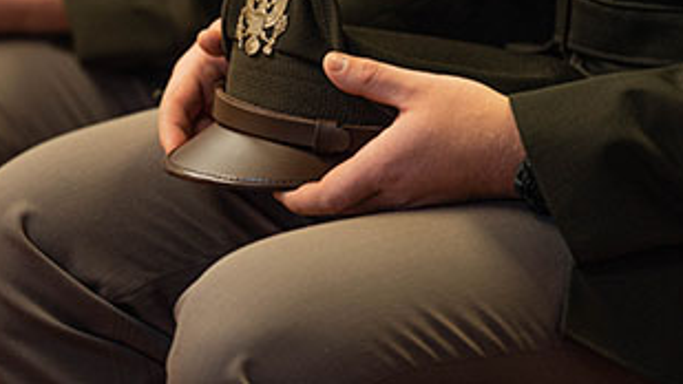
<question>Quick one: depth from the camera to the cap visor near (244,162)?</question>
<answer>1.45 meters.</answer>
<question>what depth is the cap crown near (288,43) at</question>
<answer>1.46 meters.</answer>
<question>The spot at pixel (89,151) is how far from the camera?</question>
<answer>1.58 meters.</answer>
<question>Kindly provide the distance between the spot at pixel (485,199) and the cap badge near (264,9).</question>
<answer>0.20 meters.</answer>
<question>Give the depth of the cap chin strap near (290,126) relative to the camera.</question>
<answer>1.45 meters.</answer>
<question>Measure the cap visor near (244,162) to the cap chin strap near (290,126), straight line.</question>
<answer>0.04 meters.</answer>
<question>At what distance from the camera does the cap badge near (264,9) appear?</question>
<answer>1.49 meters.</answer>
